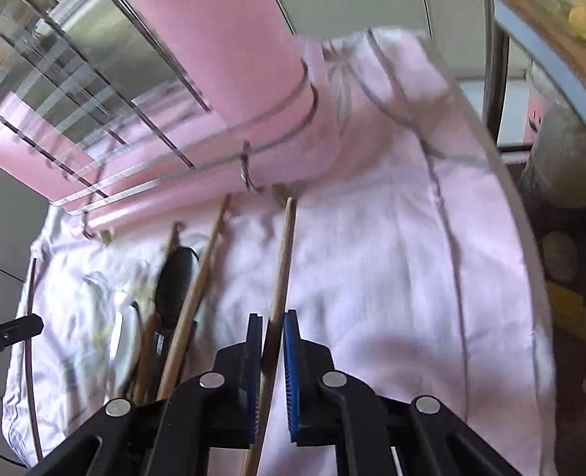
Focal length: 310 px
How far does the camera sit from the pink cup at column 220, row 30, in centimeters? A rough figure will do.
11 cm
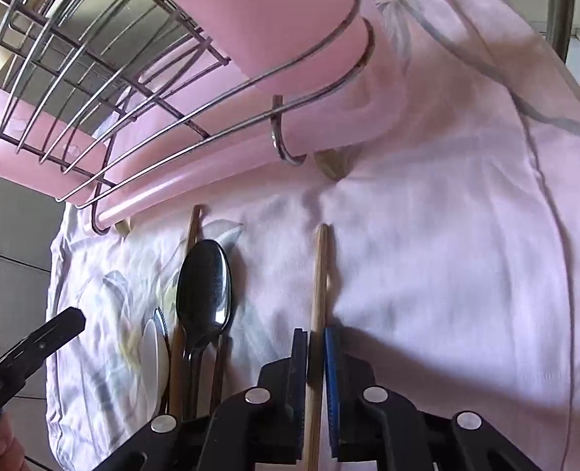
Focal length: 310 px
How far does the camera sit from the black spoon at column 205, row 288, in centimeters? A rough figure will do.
15 cm
